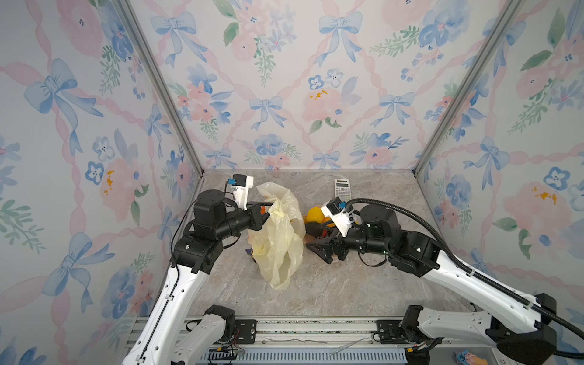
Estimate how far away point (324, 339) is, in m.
0.74
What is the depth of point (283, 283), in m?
0.64
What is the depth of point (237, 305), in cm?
81.0
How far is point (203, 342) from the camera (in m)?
0.55
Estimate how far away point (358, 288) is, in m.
0.85
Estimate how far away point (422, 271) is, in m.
0.47
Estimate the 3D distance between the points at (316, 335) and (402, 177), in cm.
89.3
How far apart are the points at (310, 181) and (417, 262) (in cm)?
80.1
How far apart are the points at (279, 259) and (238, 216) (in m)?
0.18
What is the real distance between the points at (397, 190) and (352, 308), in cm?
64.6
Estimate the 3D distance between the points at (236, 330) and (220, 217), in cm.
47.0
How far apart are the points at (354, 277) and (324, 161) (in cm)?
62.5
